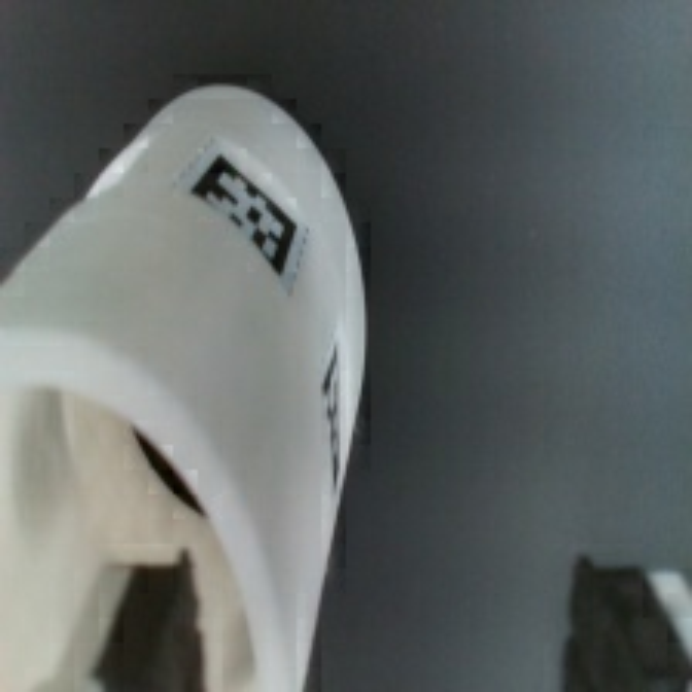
Looking at pixel x=63, y=554 and pixel x=495, y=270, the one further back is pixel x=495, y=270.
The depth at pixel x=393, y=304 is 6.5 inches.
Comparing pixel x=532, y=498 with pixel x=582, y=60, the object at greater depth is pixel x=532, y=498.
A straight line from pixel x=350, y=91 to pixel x=532, y=498 would be 4.1 inches long.
As far as I can tell, pixel x=319, y=168 is 5.8 inches from the camera.
In this image, the depth of pixel x=350, y=91 is roughly 6.0 inches.
